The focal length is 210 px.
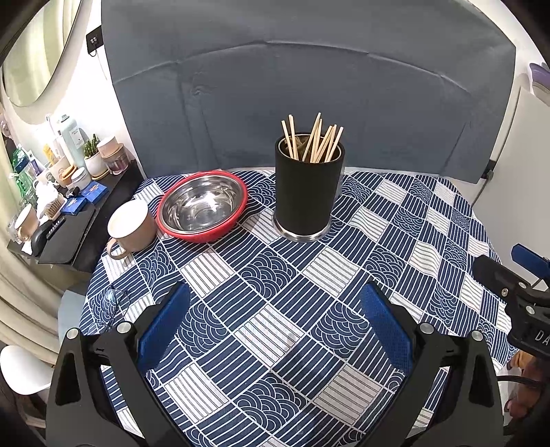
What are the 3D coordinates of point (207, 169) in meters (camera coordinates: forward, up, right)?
(0.534, 0.146, -0.178)

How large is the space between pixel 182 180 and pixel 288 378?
1.388 feet

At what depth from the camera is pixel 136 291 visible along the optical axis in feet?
1.025

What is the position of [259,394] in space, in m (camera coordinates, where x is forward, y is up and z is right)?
(0.215, -0.229, -0.019)

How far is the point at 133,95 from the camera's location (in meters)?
0.354

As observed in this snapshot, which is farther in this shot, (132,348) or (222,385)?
(222,385)

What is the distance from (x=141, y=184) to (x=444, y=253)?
0.812 meters

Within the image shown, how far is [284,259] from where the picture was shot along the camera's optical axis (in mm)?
359

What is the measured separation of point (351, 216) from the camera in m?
0.424

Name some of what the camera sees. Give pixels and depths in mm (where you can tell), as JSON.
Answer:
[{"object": "small plant", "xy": [91, 153]}, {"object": "oval mirror", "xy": [38, 45]}, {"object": "tablecloth", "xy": [395, 241], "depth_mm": 381}, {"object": "grey cloth backdrop", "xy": [309, 86], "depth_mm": 372}, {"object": "table", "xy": [395, 213], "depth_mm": 434}, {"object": "dark side shelf", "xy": [69, 227]}]

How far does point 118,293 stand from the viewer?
30.4 centimetres

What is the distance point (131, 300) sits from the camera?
11.80 inches

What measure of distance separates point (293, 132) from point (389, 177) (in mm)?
348

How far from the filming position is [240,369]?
24.0cm

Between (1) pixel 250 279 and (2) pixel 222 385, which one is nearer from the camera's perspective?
(2) pixel 222 385

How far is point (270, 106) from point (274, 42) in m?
0.148

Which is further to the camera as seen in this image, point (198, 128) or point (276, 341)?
point (198, 128)

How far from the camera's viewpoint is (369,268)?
0.343 meters
